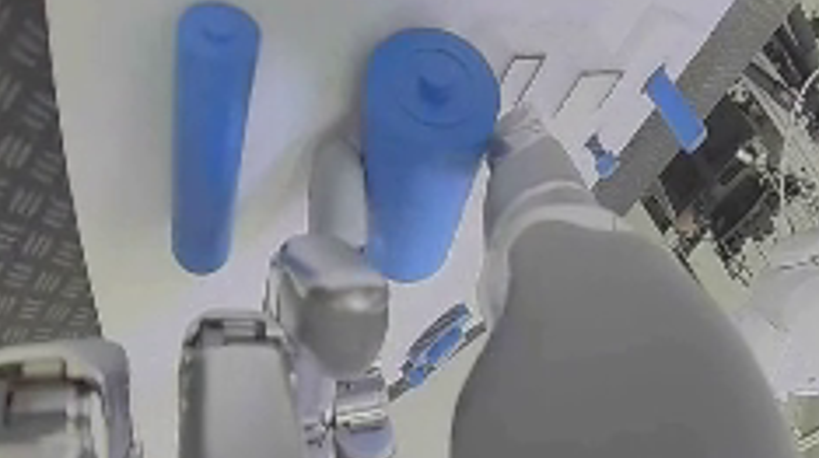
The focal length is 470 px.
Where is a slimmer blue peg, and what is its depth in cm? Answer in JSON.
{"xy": [215, 131], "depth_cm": 7.4}
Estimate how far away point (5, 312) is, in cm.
8.8
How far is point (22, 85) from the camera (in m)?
0.061
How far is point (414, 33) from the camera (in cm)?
11.1
